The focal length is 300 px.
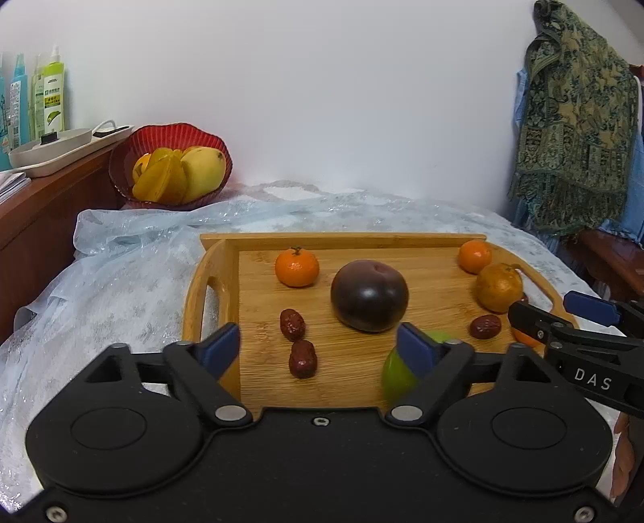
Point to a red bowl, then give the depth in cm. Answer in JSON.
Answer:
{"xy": [169, 137], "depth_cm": 49.0}

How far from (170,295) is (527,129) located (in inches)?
32.58

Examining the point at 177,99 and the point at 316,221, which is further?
the point at 177,99

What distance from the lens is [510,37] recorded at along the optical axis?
48.8 cm

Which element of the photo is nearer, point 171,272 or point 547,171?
point 171,272

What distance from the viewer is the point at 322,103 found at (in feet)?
1.85

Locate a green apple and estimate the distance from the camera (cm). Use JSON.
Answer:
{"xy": [397, 378], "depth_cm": 16.2}

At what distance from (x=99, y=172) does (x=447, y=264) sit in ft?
1.75

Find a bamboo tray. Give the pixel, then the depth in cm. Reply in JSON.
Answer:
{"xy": [226, 241], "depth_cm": 30.4}

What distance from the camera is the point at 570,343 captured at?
114 millimetres

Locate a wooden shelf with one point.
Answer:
(44, 189)

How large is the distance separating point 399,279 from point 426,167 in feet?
1.69

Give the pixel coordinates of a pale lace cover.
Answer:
(121, 274)

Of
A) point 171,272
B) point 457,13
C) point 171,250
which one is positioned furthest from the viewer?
point 457,13

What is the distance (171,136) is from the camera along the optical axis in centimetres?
49.1

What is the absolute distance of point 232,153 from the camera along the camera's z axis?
0.59 meters

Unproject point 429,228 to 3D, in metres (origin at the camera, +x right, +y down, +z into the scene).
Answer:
(0.176, -0.039, 0.461)

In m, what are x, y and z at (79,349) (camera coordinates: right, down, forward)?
(-0.209, 0.084, 0.188)

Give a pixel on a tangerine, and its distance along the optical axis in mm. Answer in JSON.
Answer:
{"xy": [297, 268], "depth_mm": 266}

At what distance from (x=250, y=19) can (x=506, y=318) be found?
648 millimetres

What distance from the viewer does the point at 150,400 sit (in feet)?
0.19

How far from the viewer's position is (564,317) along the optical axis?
23.5 centimetres

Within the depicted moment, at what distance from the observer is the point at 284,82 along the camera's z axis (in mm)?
530
